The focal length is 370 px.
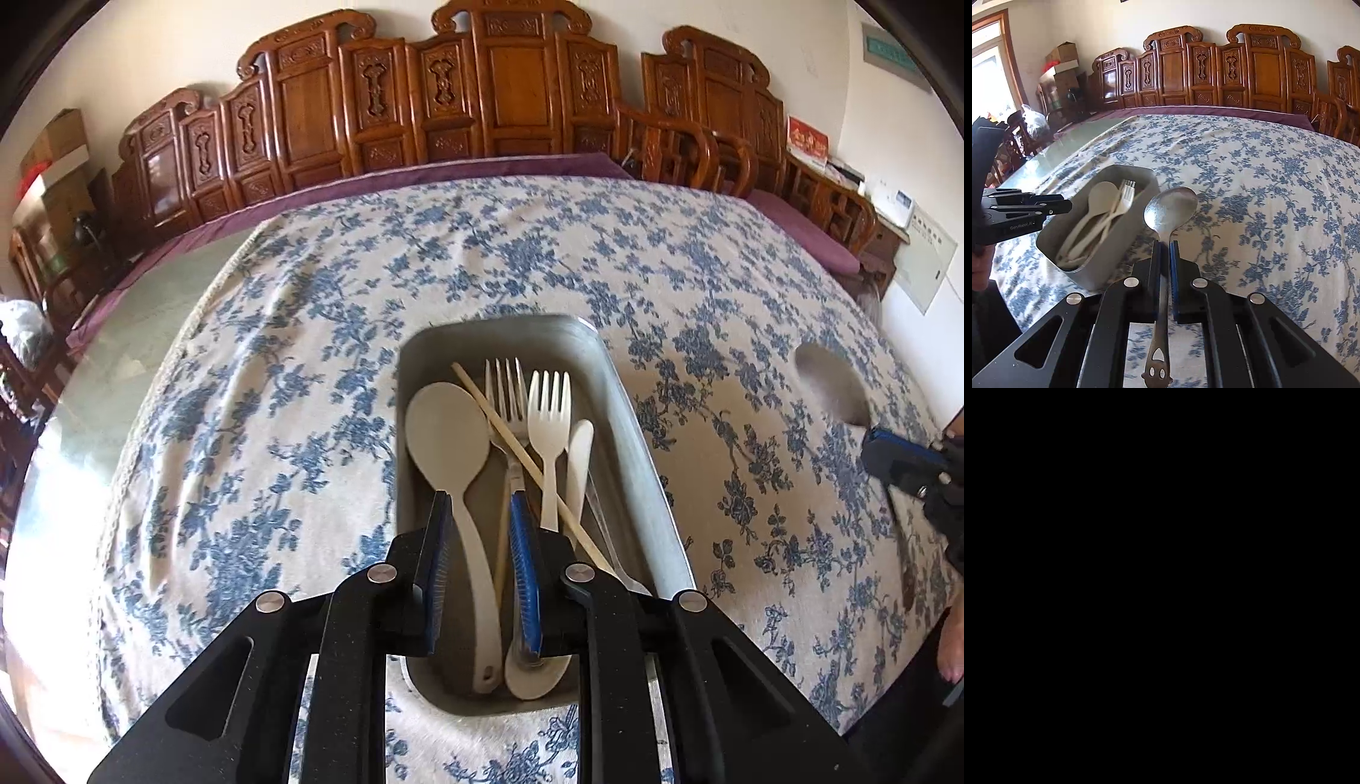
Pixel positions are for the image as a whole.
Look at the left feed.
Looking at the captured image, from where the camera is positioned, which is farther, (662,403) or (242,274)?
(242,274)

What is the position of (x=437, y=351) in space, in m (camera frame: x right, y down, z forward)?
(-0.028, -0.037, 0.234)

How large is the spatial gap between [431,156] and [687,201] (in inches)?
34.06

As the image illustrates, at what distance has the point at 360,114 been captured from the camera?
884 mm

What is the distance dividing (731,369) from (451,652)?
301 mm

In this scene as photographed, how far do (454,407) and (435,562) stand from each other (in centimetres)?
13.9

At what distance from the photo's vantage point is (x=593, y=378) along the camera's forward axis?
234 mm

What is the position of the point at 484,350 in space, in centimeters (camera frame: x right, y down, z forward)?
(0.1, -3.9, 24.2)

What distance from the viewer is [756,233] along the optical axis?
17.80 inches

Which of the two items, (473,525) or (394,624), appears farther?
(473,525)

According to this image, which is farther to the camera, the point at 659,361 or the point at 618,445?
the point at 659,361

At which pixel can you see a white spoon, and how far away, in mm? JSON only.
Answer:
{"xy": [450, 441], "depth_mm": 214}

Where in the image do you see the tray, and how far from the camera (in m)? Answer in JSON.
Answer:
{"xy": [638, 453], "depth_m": 0.174}

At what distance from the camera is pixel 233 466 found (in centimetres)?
23.3

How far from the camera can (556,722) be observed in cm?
13.4

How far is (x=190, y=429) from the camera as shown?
0.255 m

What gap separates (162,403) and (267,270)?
22.6 cm

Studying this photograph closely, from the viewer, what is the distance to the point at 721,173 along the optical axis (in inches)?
26.52

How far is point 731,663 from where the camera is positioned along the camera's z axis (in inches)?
1.86
